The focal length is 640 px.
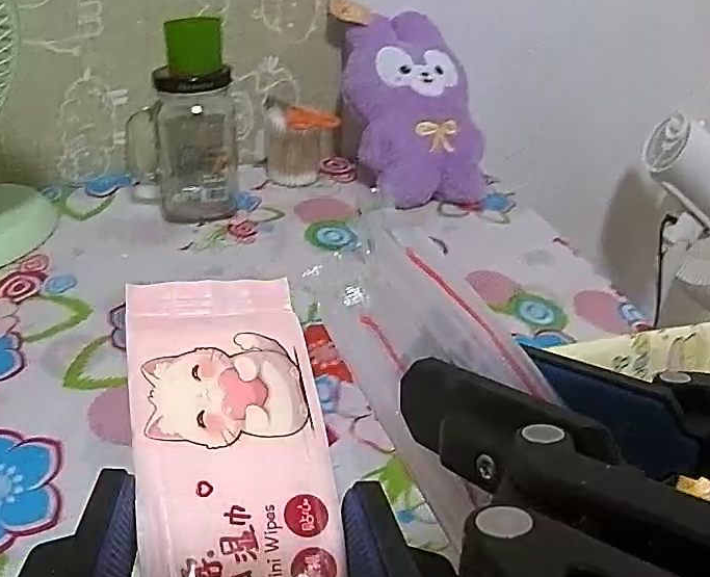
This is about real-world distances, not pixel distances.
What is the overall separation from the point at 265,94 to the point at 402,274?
1.914 ft

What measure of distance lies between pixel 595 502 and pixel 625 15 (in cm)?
87.2

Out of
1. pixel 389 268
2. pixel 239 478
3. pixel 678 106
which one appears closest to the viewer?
pixel 239 478

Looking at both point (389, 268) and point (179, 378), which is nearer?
point (179, 378)

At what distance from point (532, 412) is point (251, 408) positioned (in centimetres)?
5.7

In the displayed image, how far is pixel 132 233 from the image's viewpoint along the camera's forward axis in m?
0.563

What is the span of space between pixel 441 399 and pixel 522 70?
74.0 cm

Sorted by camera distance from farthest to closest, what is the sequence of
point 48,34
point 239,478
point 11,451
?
point 48,34, point 11,451, point 239,478

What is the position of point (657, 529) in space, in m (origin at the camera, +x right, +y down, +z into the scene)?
(0.038, 0.028, 0.069)

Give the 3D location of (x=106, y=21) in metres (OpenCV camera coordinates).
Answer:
(-0.245, -0.282, 0.585)

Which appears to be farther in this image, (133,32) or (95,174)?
(95,174)

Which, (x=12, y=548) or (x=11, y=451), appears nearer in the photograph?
(x=12, y=548)

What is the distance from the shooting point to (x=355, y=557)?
105 mm

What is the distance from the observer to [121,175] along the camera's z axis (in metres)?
0.673

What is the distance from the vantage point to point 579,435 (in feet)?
0.316

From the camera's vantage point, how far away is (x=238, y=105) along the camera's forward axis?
2.242ft

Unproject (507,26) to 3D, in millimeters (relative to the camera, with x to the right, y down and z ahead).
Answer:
(198, -320, 732)

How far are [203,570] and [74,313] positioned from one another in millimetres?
394

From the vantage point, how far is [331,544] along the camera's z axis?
0.114 m

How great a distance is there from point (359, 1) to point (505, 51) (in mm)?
202

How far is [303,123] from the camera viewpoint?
609 millimetres

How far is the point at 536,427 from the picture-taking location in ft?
0.323

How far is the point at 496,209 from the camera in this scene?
2.144 ft
